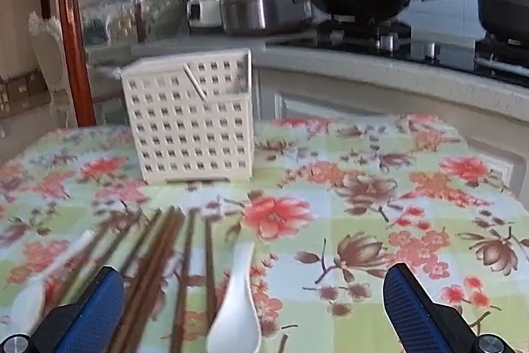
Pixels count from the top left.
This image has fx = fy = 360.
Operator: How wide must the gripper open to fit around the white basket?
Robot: 14.6 cm.
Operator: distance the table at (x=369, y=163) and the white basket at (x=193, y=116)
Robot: 23.6 cm.
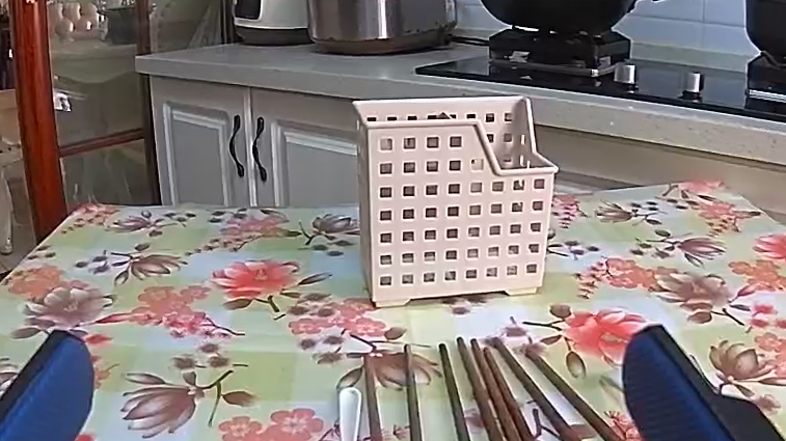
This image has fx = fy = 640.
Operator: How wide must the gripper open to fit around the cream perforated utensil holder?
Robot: 14.7 cm.
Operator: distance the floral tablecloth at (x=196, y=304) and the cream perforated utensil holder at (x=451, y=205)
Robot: 21.5 cm.
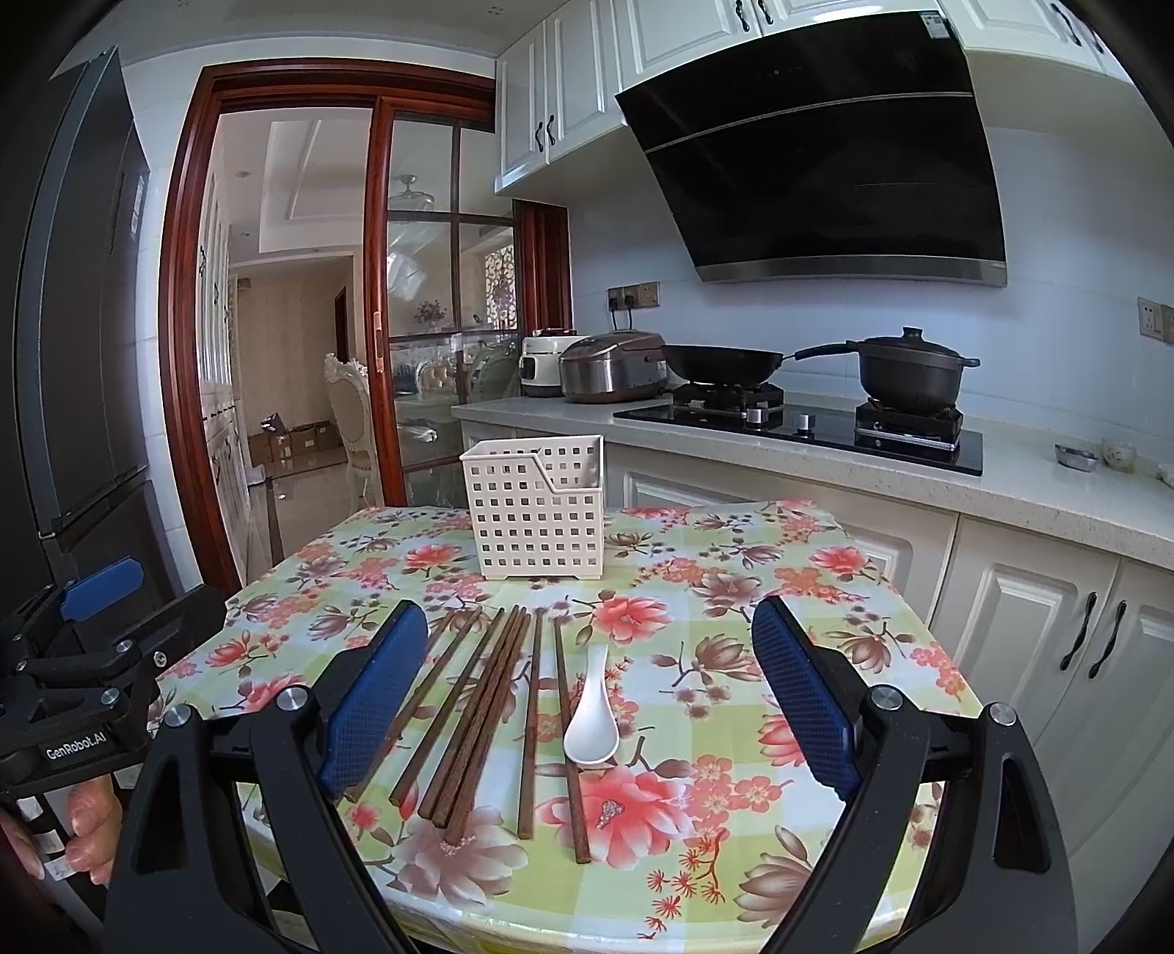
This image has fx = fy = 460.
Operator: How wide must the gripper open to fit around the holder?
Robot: 14.5 cm.
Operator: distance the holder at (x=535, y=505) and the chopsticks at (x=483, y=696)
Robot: 21.3 cm.
